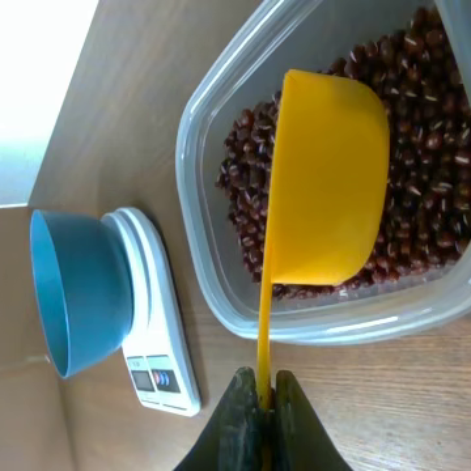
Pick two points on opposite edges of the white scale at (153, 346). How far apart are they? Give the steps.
Actual size: about 21.5 cm
Opposite edges: (123, 209), (169, 411)
Size in the image = sqrt((169 - 123)^2 + (411 - 209)^2) = 207 px
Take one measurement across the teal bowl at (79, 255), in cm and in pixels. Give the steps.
Actual size: about 14.1 cm
Opposite edges: (72, 214), (94, 363)
Size in the image = sqrt((94 - 72)^2 + (363 - 214)^2) = 151 px
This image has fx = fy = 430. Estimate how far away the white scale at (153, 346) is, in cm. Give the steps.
Distance = focal length * actual size / size in the image = 430 * 21.5 / 207 = 44.7 cm
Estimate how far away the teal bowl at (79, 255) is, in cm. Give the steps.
Distance = focal length * actual size / size in the image = 430 * 14.1 / 151 = 40.2 cm
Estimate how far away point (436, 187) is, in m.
0.152
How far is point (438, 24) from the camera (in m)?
0.141
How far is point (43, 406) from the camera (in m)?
1.082
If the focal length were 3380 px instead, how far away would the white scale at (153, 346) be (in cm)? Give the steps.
Distance = focal length * actual size / size in the image = 3380 * 21.5 / 207 = 351.1 cm
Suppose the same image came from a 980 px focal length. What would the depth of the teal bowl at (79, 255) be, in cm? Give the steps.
Distance = focal length * actual size / size in the image = 980 * 14.1 / 151 = 91.5 cm
